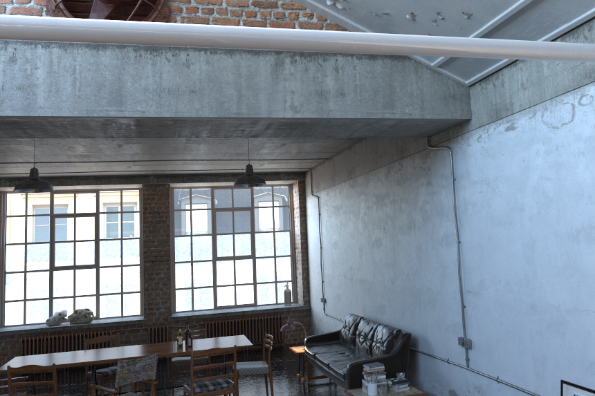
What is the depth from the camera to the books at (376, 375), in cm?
724.8
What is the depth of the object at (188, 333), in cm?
861.3
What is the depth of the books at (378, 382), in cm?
724.2
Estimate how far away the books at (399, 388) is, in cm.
724.9
